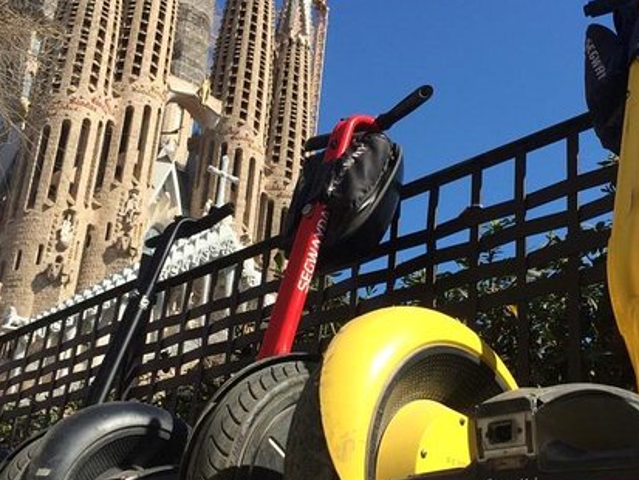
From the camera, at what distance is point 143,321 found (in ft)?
15.7

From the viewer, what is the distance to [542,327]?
10.9 ft

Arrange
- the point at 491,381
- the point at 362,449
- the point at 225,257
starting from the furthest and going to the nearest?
the point at 225,257 → the point at 491,381 → the point at 362,449

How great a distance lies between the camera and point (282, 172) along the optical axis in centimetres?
6805

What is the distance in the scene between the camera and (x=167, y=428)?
3026 millimetres

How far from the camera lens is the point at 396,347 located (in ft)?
6.45

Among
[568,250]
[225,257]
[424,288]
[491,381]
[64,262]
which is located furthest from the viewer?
[64,262]

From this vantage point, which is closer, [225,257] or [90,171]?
[225,257]

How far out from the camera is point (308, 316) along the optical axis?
3.85 metres

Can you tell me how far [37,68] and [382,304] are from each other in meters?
8.07

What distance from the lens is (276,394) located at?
245 centimetres

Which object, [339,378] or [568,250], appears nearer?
[339,378]

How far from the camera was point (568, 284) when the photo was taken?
2780mm

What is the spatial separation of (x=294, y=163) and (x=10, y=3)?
197ft

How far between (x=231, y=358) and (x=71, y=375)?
1530 mm

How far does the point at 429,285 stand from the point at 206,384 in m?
1.58

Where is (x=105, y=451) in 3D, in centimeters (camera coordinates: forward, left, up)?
(291, 70, -69)

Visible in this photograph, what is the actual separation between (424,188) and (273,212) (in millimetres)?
62493

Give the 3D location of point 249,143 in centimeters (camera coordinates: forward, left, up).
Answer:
(6266, 489, 682)

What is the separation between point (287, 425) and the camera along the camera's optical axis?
2446 mm

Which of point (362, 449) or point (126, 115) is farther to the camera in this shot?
point (126, 115)

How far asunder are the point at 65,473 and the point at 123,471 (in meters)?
0.17

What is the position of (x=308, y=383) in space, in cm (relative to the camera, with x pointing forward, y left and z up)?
(198, 2, -32)
